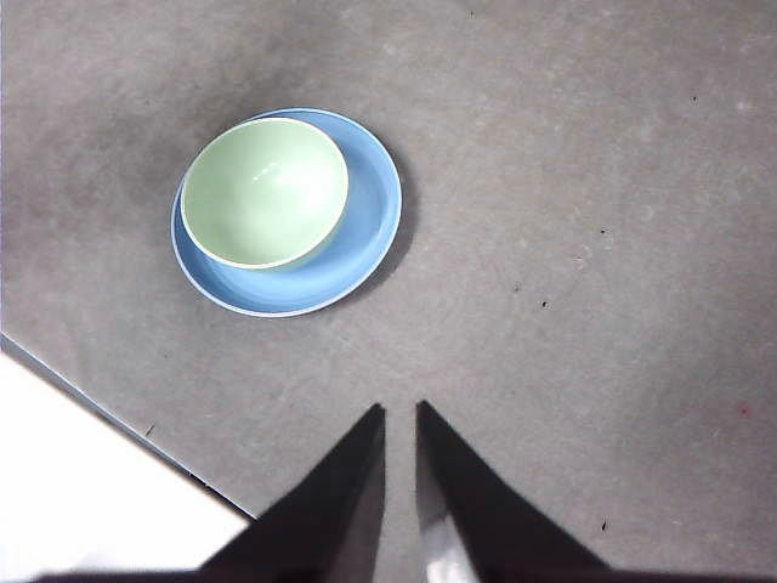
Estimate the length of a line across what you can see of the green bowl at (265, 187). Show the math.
Physical size ≈ 12.4 cm
Edge pixels: (264, 119), (264, 267)
Size in pixels = 267 - 119 = 148 px
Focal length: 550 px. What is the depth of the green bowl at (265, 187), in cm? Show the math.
Distance = focal length · physical size / size in pixels = 550 · 12.4 / 148 = 46.1 cm
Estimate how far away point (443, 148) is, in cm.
50.6
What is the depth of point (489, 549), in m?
0.069
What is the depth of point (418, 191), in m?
0.493
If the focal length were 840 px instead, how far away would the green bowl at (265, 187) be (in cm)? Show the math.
Distance = focal length · physical size / size in pixels = 840 · 12.4 / 148 = 70.4 cm
